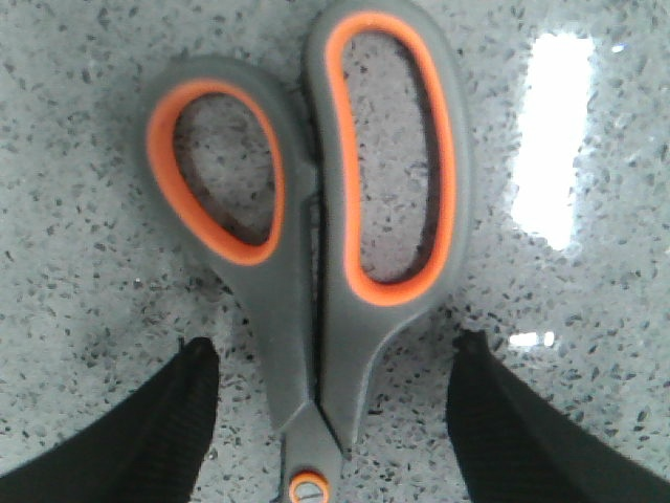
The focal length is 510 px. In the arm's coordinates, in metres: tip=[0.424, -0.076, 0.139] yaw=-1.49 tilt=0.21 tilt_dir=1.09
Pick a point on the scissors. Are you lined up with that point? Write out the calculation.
Scissors: pixel (319, 348)
Where the gripper would land: (339, 358)
Error right in the image ≈ -0.005 m
Error up in the image ≈ 0.000 m
Image right, in the arm's axes = (cos(yaw), sin(yaw)) = (cos(-1.49), sin(-1.49)) = (0.081, -0.997)
Image up, in the arm's axes = (-sin(yaw), cos(yaw)) = (0.997, 0.081)
Move = error right × image right + error up × image up = -0.005 × (0.081, -0.997) + 0.000 × (0.997, 0.081) = (0.000, 0.005) m
Goal = tip + move = (0.424, -0.076) + (0.000, 0.005) = (0.424, -0.071) m
Length of the move = √(0.000² + 0.005²) = 0.005 m
Lined up (within 0.02 m)? 0.005 < 0.02, so yes
